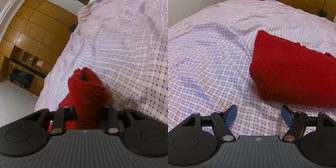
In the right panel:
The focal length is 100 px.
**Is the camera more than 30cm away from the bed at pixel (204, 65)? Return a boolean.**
false

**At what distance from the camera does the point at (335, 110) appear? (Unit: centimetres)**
approx. 18cm

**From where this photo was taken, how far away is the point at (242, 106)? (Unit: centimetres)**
approx. 18cm

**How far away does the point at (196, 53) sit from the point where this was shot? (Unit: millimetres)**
approx. 261mm

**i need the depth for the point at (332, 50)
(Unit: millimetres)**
approx. 344mm

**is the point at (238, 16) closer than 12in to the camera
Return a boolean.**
false

